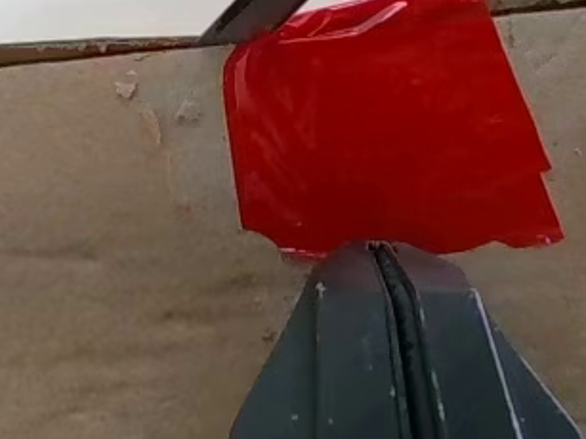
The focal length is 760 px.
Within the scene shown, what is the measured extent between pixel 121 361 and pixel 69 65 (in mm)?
52

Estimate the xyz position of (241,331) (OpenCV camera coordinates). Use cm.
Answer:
(-0.7, 1.4, 9.8)

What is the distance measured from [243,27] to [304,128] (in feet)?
0.081

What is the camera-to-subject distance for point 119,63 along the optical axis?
4.79 inches

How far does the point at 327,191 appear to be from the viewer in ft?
0.353

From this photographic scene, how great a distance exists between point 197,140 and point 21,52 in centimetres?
3.7

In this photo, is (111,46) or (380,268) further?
(111,46)

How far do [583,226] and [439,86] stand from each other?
3.0 centimetres

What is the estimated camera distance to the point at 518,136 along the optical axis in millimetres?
111

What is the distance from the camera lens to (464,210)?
0.345 feet

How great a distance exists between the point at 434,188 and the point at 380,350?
44mm

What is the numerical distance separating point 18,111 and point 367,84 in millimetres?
54

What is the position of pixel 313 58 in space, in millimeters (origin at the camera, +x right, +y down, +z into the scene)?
(3, -25, 119)

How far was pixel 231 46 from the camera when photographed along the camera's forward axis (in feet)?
0.402

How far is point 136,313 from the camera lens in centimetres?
10.0

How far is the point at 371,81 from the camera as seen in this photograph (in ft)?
0.380

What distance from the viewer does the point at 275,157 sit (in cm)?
11.1

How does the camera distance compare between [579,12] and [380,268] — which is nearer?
[380,268]

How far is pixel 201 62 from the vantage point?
0.398 feet

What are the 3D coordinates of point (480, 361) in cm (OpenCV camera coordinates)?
(1.7, 1.3, 6.9)
